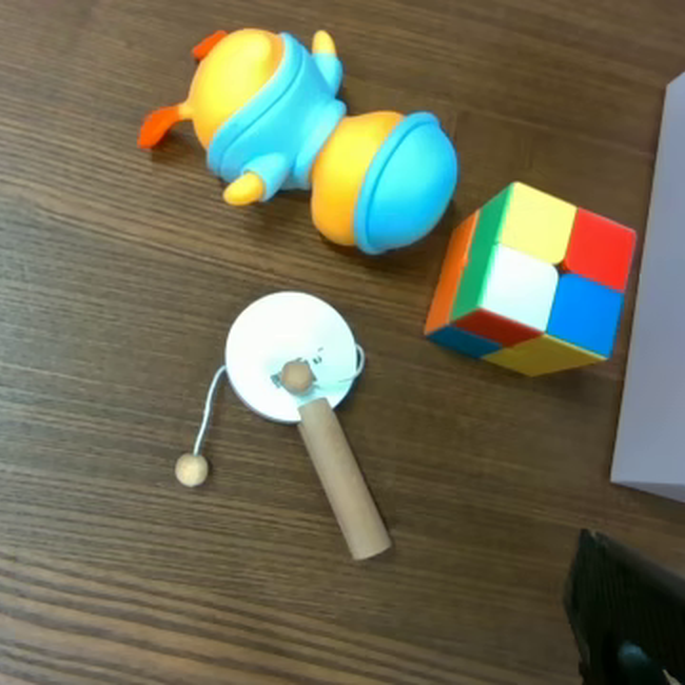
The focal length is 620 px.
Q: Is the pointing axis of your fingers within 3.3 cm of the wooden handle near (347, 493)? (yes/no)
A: no
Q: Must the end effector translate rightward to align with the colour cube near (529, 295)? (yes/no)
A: yes
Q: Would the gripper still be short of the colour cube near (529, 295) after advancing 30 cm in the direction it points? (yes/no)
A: no
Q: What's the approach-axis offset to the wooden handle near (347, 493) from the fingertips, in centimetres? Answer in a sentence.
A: Moving straight along its axis, the tool tip reaches the level of the wooden handle near (347, 493) after 10.4 cm.
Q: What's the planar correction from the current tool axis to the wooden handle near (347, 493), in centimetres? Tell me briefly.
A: Go 2.6 cm right and 7.3 cm down.
